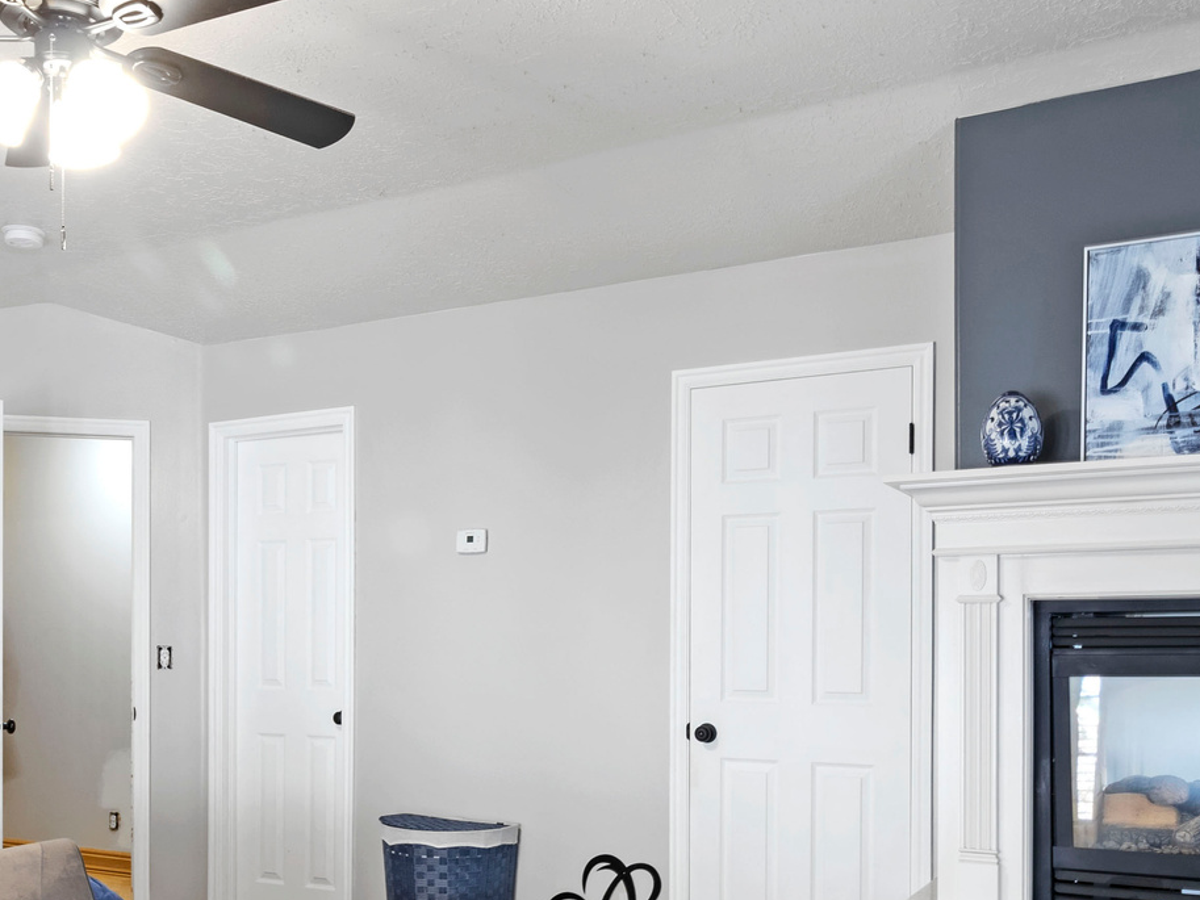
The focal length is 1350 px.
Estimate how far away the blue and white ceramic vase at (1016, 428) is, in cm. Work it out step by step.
Edges: (1012, 390), (1012, 465)
Physical span ≈ 17.6 cm
Span in pixels = 465 − 390 = 75 px
Depth = focal length × physical span ÷ span in pixels = 1350 × 17.6 ÷ 75 = 316.8 cm
